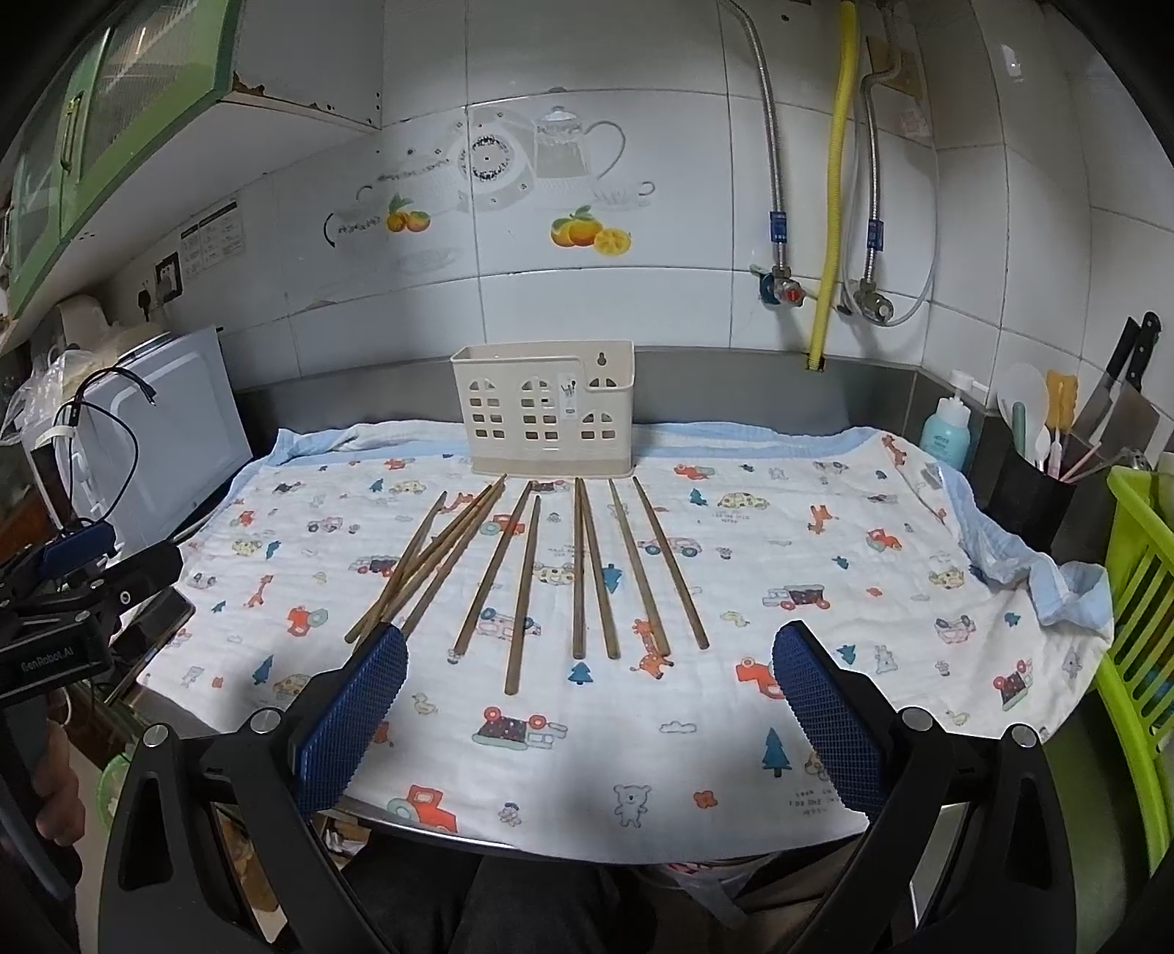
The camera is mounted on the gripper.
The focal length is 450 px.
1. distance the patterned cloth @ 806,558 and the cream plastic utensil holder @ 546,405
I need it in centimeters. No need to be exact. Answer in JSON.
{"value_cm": 30}
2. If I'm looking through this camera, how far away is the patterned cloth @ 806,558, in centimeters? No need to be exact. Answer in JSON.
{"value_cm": 38}
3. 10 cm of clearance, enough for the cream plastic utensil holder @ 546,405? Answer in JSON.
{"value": false}
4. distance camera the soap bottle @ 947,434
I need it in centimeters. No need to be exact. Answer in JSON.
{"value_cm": 41}
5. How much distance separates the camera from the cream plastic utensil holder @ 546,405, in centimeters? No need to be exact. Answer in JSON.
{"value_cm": 47}
